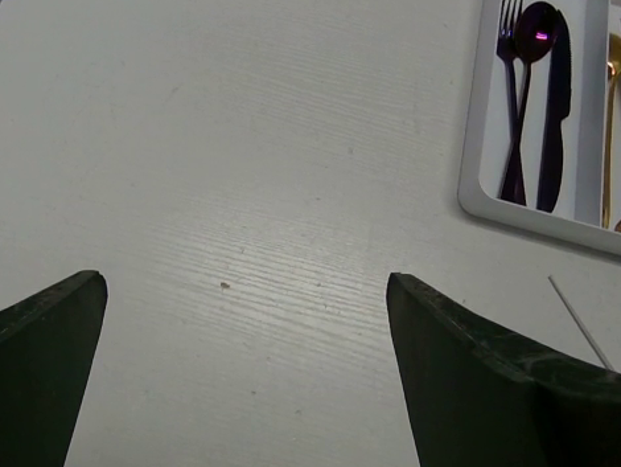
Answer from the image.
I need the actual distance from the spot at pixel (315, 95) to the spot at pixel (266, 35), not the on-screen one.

roughly 7.3 cm

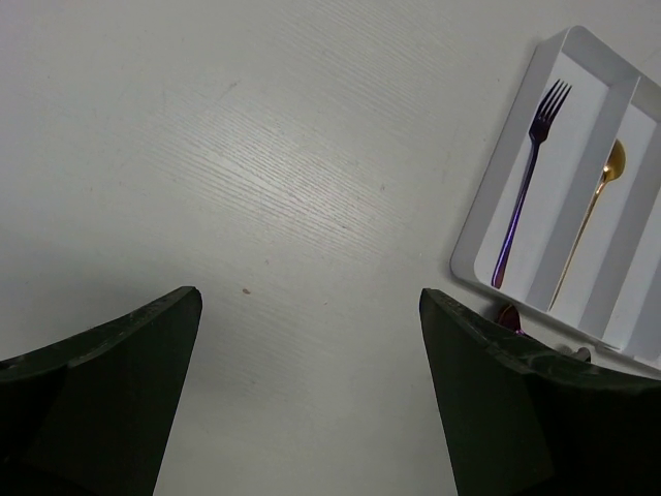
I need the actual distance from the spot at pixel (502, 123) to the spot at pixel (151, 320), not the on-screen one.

roughly 40.2 cm

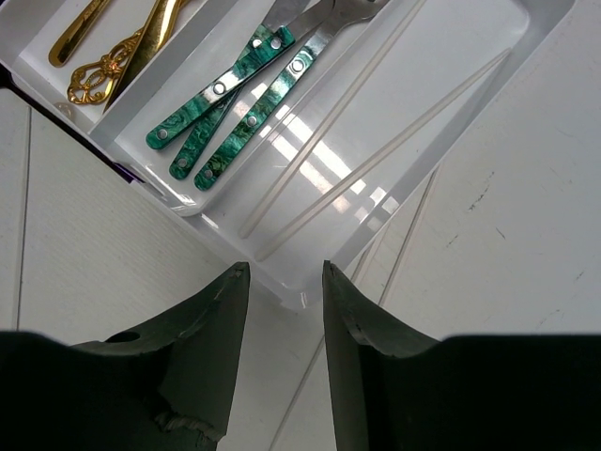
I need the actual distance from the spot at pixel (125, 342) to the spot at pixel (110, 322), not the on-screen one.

roughly 23.1 cm

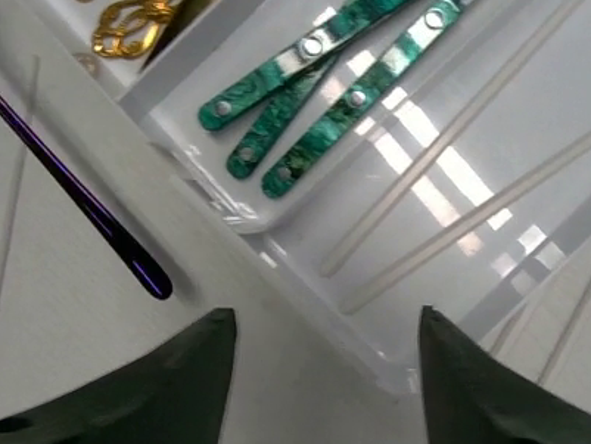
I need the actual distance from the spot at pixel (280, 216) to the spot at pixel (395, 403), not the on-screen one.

roughly 10.5 cm

